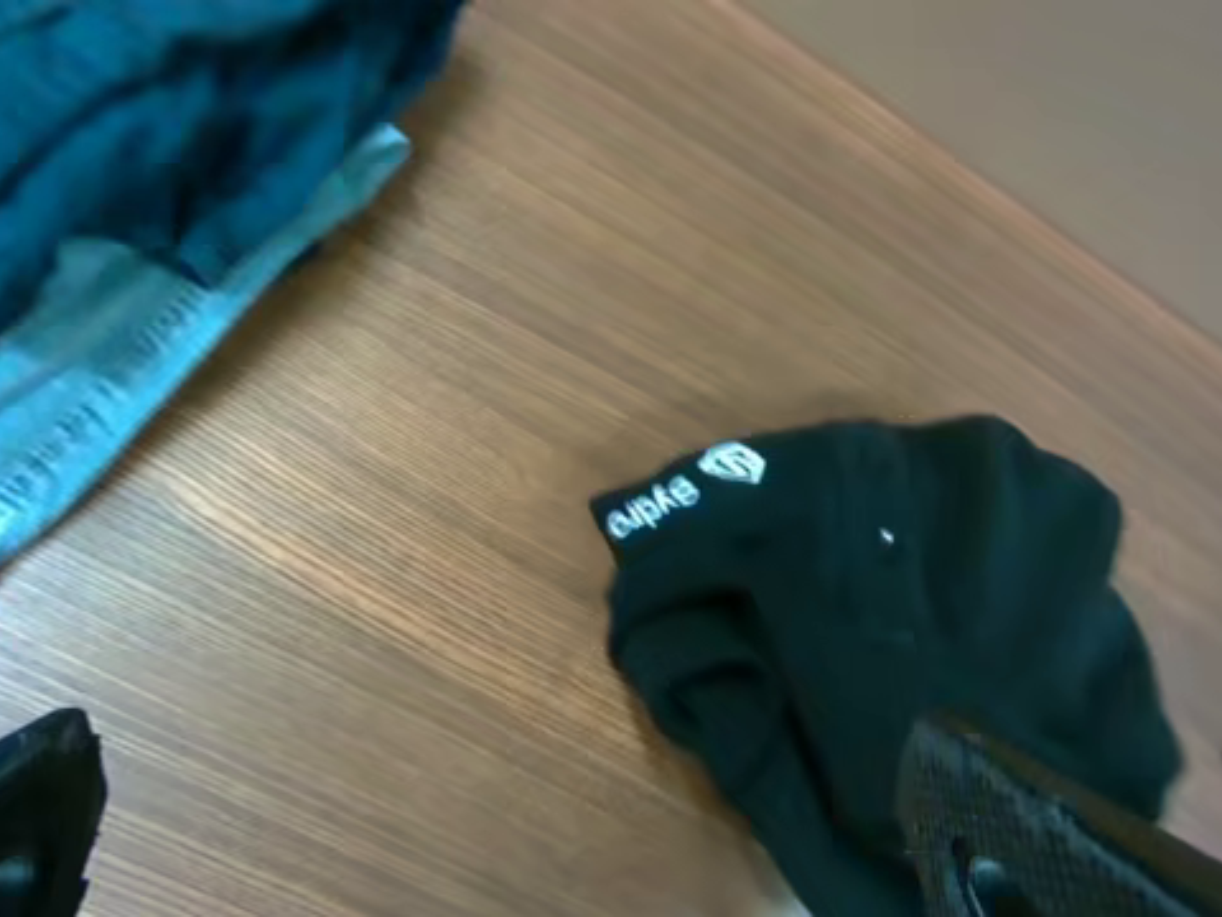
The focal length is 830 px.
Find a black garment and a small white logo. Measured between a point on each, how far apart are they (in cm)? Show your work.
Black garment: at (859, 584), depth ≈ 33.5 cm
Small white logo: at (673, 495), depth ≈ 33.4 cm
Offset in the image plane ≈ 8.4 cm
Depth offset = 33.5 − 33.4 = 0.1 cm
Distance = √(offset in the image plane² + depth offset²) = √(8.4² + 0.1²) = 8.4 cm
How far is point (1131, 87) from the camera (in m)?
0.392
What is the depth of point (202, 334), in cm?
28.5
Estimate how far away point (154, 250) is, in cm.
26.1
